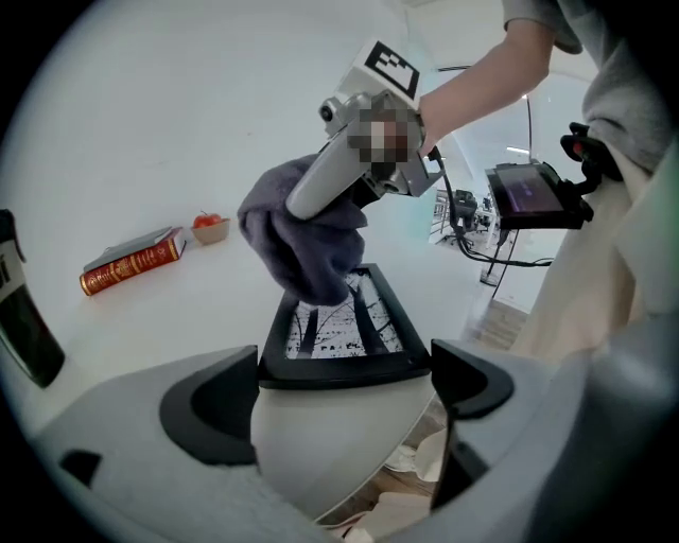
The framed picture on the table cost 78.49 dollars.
Prompt: Is the point at (x=259, y=164) in excess of 40 inches from the lens?
Response: No

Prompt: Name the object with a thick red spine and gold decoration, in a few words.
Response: A hardcover book

Prompt: Which one is more in the foreground, the point at (x=352, y=173) or the point at (x=218, y=258)? Use a full sentence.
Response: Comparing how far the point at (x=352, y=173) and the point at (x=218, y=258) are from the camera, the nearer is the point at (x=352, y=173).

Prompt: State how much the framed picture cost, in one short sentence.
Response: The framed picture cost 78.49 dollars.

Prompt: For this image, determine the depth of the point at (x=315, y=134). (in inches) Use a full sentence.
Response: The camera sees the point at (x=315, y=134) at a depth of 21.2 inches.

Prompt: Relative to the camera, is the point at (x=368, y=361) farther off than the cloth at (x=301, y=239)?
Response: No

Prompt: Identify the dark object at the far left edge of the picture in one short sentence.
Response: It is a dark bottle with a label.

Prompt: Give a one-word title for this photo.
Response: Wiping

